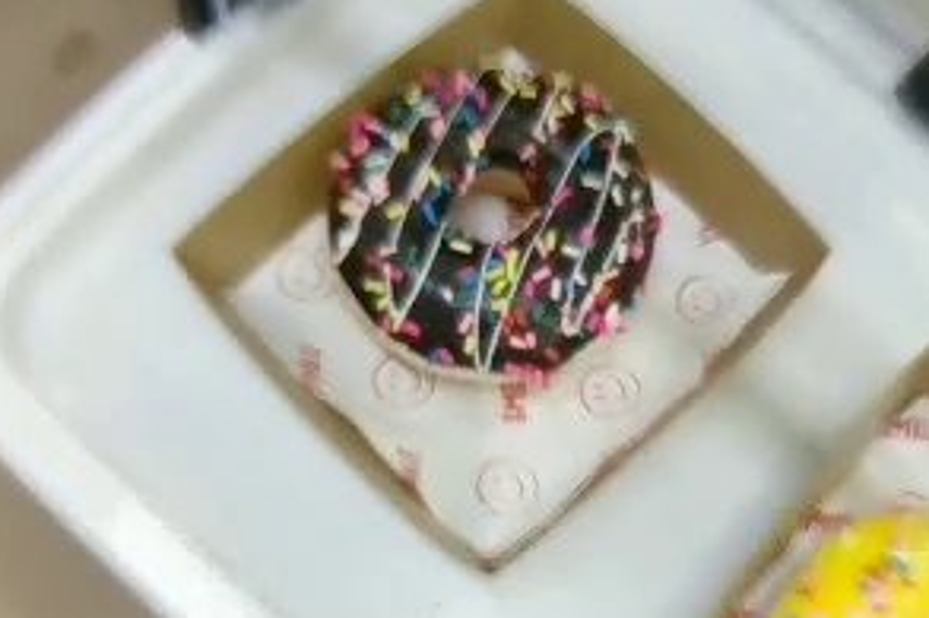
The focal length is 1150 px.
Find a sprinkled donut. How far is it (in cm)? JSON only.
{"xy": [474, 305], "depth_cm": 30.1}
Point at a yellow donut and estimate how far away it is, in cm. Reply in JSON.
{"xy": [898, 584], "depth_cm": 30.0}
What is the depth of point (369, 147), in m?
0.307
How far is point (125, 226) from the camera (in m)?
0.325
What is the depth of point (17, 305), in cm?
30.8
